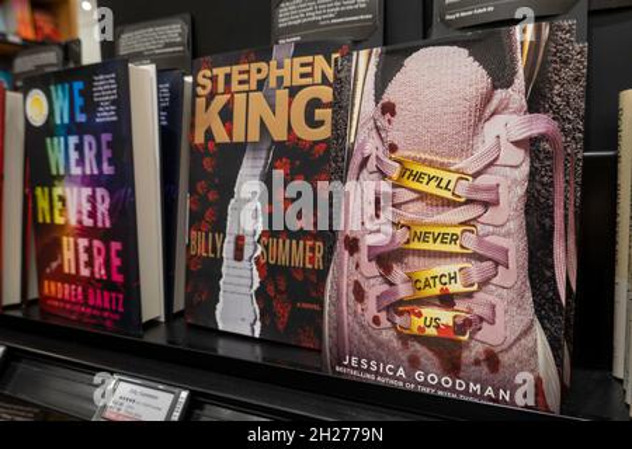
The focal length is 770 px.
Prompt: Now find how far the shelf label card at 142,401 is from the book on shelf at 264,191. Give it in millimeters.
Response: 176 mm.

Prompt: Report the depth value at the shelf label card at 142,401. Give it in millimeters.
Response: 545 mm.

Prompt: what depth is the book on shelf at 264,191 at
Give it in millimeters.
Response: 574 mm.

Prompt: Find the distance between the surface at 549,124 and the surface at 302,310. Give it in millimeters.
Response: 223 mm.

Prompt: Tell me how far into the scene the surface at 563,330 sits, measured from the camera. Give it in millimeters.
Response: 441 mm.

Prompt: Work out which of the surface at 302,310 and the surface at 549,124 is closer to the camera.
Response: The surface at 549,124.

Prompt: Distance between the surface at 563,330 and the surface at 405,257 please
Give it in millimeters.
Response: 104 mm.

